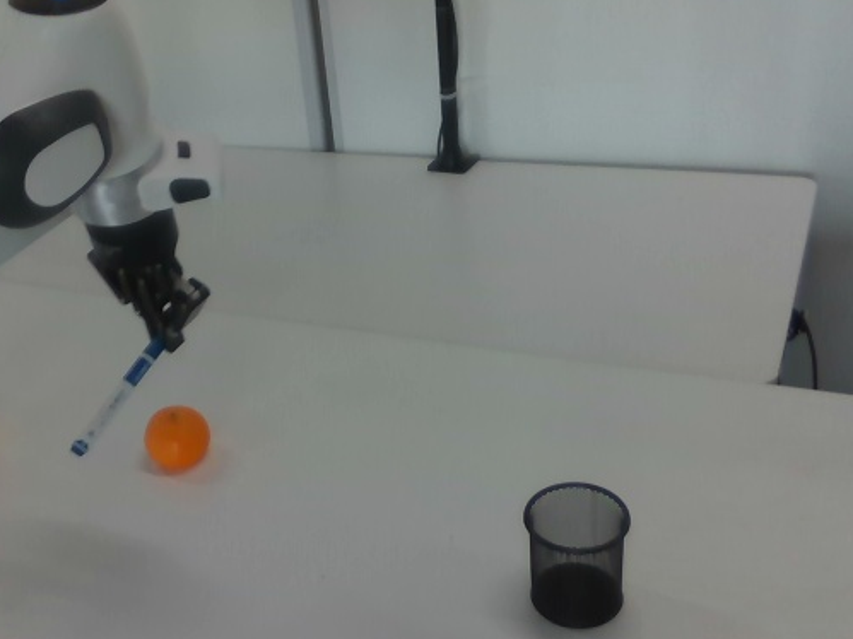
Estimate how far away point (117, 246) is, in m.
0.86
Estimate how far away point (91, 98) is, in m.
0.73
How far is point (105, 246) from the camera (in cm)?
86.5
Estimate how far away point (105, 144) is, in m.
0.74
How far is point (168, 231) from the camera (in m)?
0.87
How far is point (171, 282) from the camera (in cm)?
89.7
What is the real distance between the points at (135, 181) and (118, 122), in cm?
5.6
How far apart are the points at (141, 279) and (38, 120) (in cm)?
22.3
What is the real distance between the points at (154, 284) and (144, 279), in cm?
1.1
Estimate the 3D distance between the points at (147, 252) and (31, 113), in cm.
19.0
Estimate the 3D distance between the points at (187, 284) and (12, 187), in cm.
22.4
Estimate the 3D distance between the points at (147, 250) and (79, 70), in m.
0.18
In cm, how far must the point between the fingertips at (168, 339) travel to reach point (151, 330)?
2.1
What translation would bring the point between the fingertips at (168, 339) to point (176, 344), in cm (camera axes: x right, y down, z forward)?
1.1, 0.6, -2.1
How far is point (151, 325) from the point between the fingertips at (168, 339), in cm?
2.5
